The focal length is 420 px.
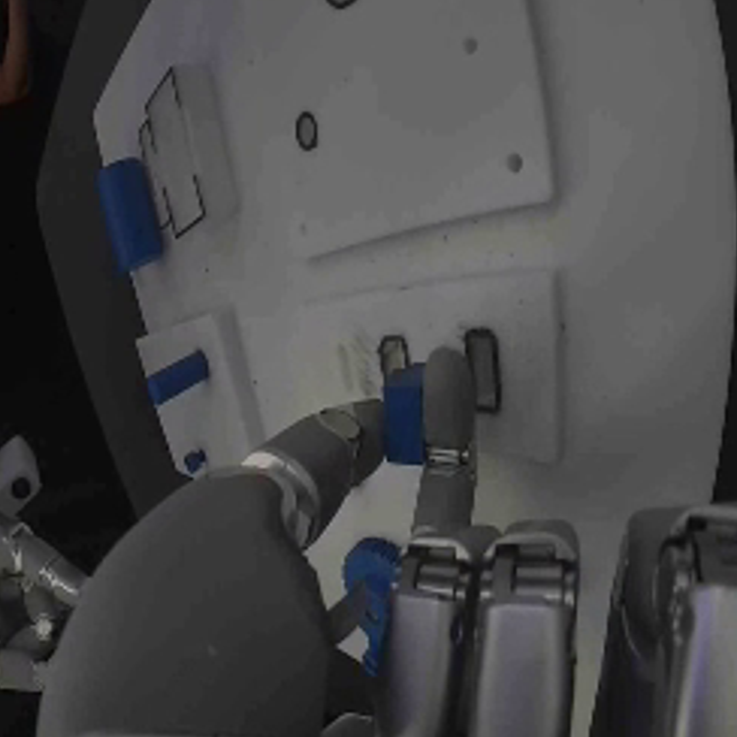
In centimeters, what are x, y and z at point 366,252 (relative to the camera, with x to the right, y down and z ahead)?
(-0.1, -3.8, 16.8)

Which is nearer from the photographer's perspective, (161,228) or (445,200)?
(445,200)

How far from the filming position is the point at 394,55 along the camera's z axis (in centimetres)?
12.8

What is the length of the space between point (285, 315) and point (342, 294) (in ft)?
0.14

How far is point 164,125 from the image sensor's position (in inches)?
7.93

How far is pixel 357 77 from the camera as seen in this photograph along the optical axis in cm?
13.9

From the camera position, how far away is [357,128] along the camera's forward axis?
14.5 centimetres

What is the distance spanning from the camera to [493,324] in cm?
13.3

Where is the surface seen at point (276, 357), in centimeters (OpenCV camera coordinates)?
(-5.0, -0.5, 22.4)

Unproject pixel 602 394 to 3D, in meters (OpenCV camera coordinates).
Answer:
(0.076, 0.004, 0.121)

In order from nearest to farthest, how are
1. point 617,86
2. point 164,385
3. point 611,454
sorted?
point 617,86 < point 611,454 < point 164,385

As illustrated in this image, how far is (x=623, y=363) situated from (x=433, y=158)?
0.08 meters

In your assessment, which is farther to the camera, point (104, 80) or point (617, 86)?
point (104, 80)

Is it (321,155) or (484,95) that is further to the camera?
(321,155)

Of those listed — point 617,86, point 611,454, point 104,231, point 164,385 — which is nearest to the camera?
point 617,86

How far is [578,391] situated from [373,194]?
0.09 m

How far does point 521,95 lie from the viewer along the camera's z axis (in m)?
0.11

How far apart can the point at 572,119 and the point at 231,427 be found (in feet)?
0.73

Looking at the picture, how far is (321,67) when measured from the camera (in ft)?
0.48

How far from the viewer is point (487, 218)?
13.3cm

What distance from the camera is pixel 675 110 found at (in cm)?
8.9

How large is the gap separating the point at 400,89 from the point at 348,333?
8.0 cm

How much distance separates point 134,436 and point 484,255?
17.16 inches
